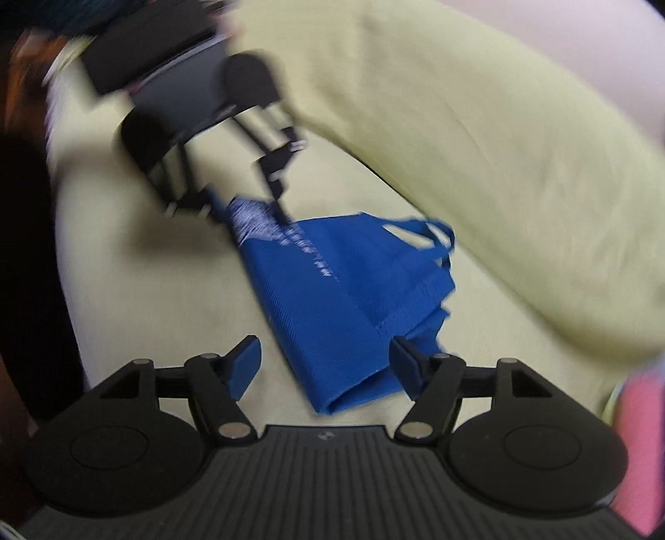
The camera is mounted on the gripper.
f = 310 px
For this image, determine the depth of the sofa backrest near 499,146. The distance between the lens and the sofa backrest near 499,146 is 0.423 m.
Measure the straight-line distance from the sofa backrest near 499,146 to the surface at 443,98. Straight-line distance, the sofa backrest near 499,146 to the surface at 443,98: 0.140 m.
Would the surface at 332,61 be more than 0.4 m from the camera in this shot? Yep
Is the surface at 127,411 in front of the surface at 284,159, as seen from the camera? Yep
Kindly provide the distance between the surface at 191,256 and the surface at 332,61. The distance of the surface at 191,256 from the surface at 332,61 is about 0.650 m.
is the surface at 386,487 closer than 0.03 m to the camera Nope
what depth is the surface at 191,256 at From the viewpoint of this photo, the surface at 191,256 is 0.205 m away.
